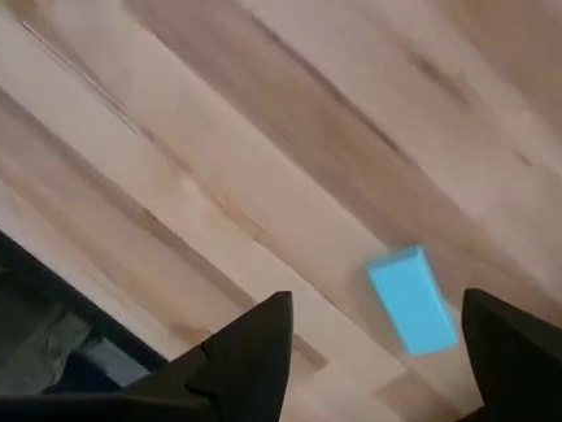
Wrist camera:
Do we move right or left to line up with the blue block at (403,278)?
right
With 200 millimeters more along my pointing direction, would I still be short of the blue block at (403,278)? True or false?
false
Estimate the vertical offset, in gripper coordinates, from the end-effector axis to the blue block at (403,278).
down: 47 millimeters
